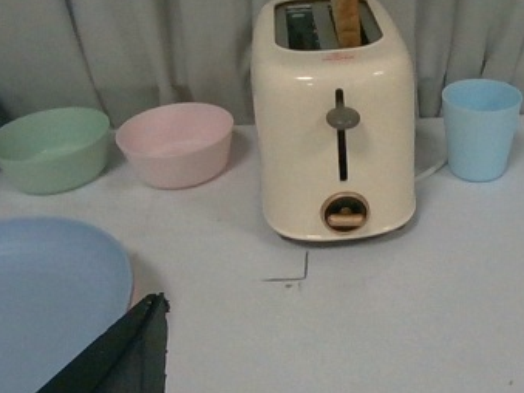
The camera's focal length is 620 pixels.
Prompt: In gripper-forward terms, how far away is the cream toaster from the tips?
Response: 13.5 inches

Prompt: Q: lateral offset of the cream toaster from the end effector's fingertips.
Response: left by 0.6 inches

